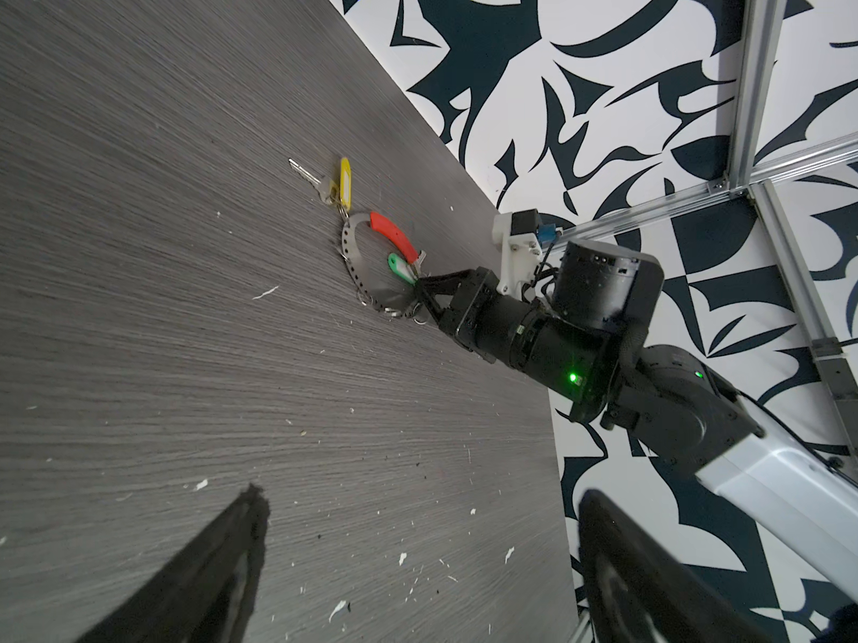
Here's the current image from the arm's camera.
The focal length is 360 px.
Q1. Would the gripper have to move left or right to meet the green key seen at x=398, y=266?
A1. left

Q2. Project the fingertip-to-green key seen at x=398, y=266 vector onto the approach axis: how long is it in cm?
A2. 31.3

